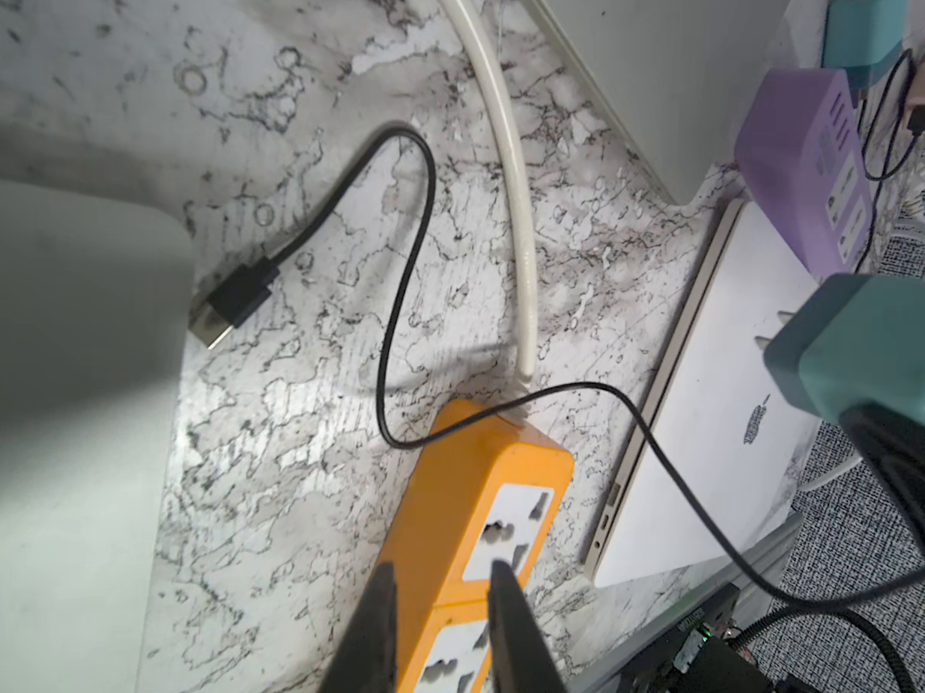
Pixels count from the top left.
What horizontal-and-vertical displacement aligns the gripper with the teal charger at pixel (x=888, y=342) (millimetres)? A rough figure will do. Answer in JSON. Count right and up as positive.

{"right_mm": 116, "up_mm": 22}

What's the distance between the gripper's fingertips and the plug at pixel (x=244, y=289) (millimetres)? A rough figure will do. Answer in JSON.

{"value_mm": 74}

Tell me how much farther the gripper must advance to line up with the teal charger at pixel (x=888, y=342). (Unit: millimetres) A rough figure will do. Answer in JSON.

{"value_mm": 47}

